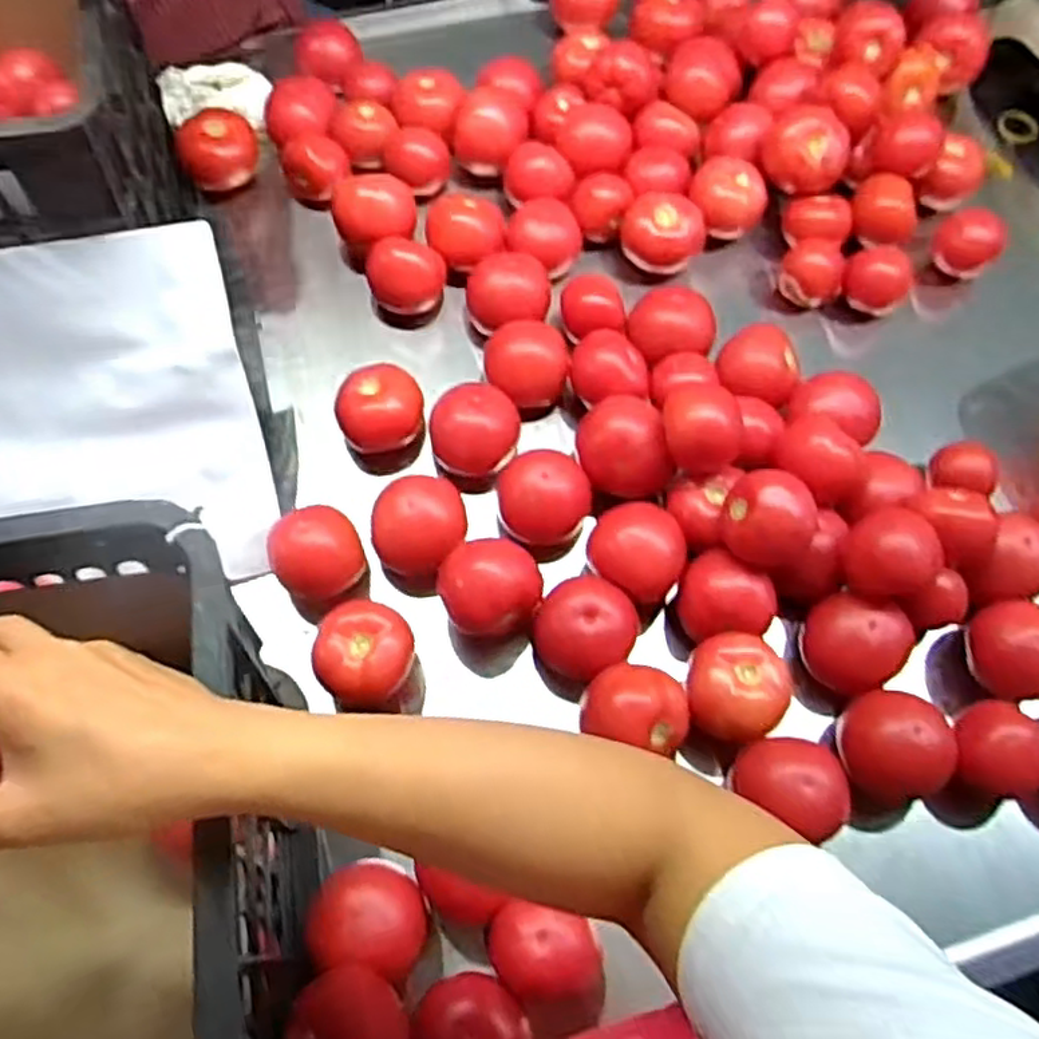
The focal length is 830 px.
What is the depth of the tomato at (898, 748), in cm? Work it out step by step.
Opposite edges: (836, 746), (957, 746)
Actual size ≈ 8.3 cm
Size in the image = 957 - 836 = 121 px
Depth = focal length · actual size / size in the image = 830 · 8.3 / 121 = 56.9 cm
